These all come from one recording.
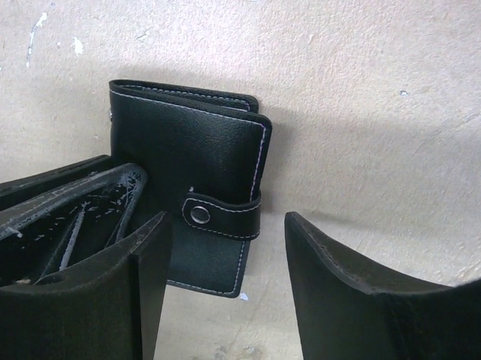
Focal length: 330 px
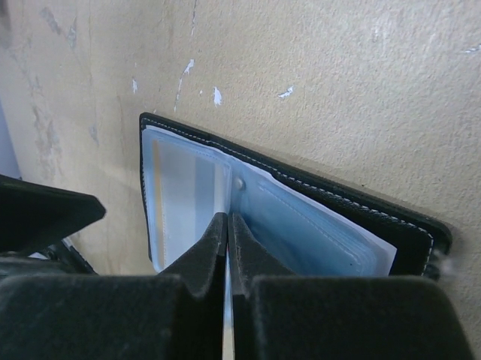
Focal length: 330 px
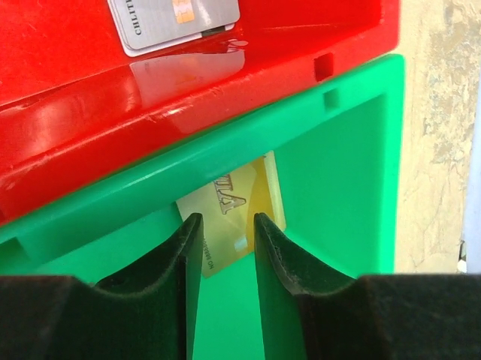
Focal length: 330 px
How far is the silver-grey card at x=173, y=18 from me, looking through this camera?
13.2cm.
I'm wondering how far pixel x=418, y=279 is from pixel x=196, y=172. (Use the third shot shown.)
5.4cm.
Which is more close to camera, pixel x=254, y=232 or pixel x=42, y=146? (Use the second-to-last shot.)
Pixel x=254, y=232.
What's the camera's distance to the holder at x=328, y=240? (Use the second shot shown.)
10.9cm.
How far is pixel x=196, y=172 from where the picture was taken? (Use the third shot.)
7.8cm.
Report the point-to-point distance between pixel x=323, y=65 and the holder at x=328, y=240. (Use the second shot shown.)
5.6cm.
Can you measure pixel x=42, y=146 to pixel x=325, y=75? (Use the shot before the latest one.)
36.8cm.
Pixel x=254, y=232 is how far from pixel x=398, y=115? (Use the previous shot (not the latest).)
7.1cm.
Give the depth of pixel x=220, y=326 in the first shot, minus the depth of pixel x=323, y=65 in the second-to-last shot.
10.7cm.
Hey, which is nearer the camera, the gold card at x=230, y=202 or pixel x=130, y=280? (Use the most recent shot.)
Pixel x=130, y=280.
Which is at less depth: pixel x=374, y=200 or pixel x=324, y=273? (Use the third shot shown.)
Pixel x=324, y=273.
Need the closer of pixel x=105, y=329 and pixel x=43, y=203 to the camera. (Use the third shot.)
Pixel x=105, y=329.
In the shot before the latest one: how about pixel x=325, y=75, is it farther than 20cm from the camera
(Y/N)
N.
